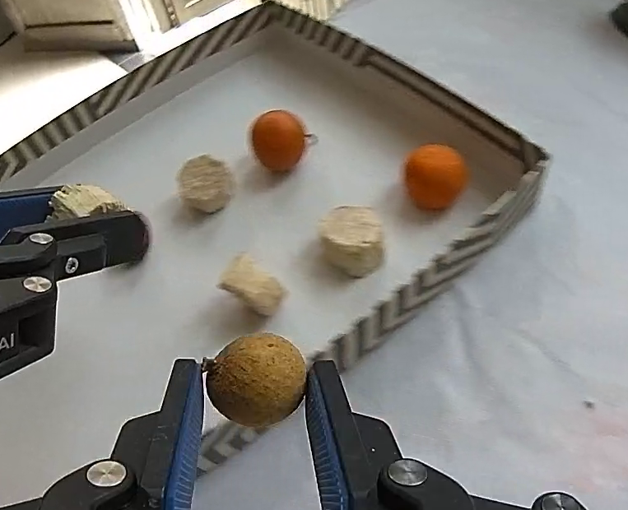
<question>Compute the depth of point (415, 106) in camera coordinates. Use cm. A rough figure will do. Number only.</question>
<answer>27</answer>
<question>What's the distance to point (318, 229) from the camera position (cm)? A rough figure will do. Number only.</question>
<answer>25</answer>
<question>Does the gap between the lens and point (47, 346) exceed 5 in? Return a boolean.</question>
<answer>false</answer>
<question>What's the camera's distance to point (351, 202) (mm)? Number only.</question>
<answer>257</answer>
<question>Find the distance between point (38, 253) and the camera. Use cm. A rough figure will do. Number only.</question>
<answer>12</answer>
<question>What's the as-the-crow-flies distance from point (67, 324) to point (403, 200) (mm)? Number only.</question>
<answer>181</answer>
